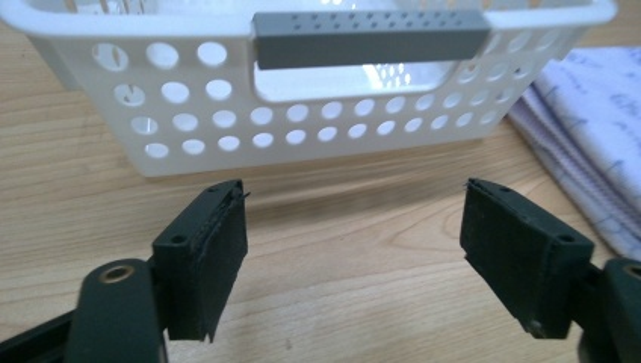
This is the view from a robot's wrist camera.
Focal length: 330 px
Next: depth of pixel (613,86) minus depth of the basket at (318,129). Report lengths in cm. Tell me briefly.
About 4.9cm further away.
Next: depth of pixel (602,29) minus depth of the cloth at (590,152). Report lengths in cm. Tell me briefly.
About 14.1cm further away.
Next: depth of pixel (605,97) minus depth of pixel (154,167). Report lengths in cm. Tell me briefly.
About 4.1cm further away.
Does pixel (316,88) or pixel (109,31) sit farther from the camera? Tell me briefly.
I'd go with pixel (316,88).
the camera and pixel (20,271) less than 20cm apart? (Y/N)
Y
Give the 3D distance separating the basket at (318,129) and the cloth at (590,152). Report lengths in cm. Tell me briefly.
Around 13.8cm, point to point.
Using depth, how far is pixel (109,31) from pixel (154,167), in cm? Tell me briefly.
Roughly 6.9cm in a straight line.
